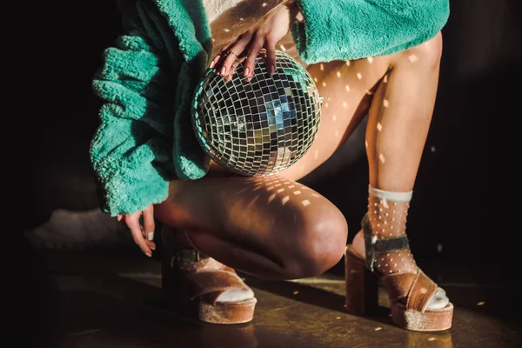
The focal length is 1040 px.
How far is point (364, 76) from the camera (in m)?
1.68
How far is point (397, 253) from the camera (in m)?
1.73
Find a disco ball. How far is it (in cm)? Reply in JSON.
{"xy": [257, 117], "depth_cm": 142.0}
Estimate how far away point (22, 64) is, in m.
2.12
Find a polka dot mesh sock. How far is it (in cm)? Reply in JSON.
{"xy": [390, 228], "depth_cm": 172.5}
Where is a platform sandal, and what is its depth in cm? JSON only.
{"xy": [395, 284], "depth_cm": 171.2}
